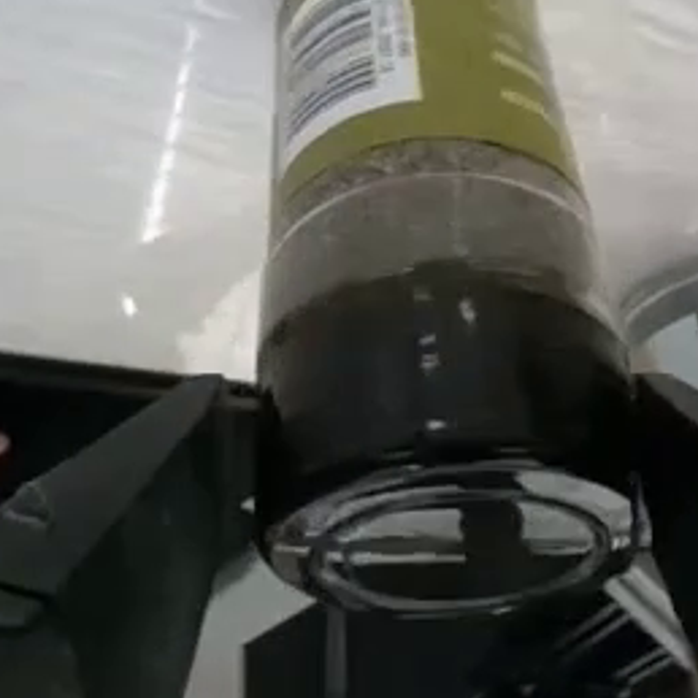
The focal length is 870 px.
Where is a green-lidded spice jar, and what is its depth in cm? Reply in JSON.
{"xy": [445, 488], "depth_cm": 8.8}
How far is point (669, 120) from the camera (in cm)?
19.0
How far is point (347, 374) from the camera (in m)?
0.093
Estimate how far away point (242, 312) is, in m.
0.239
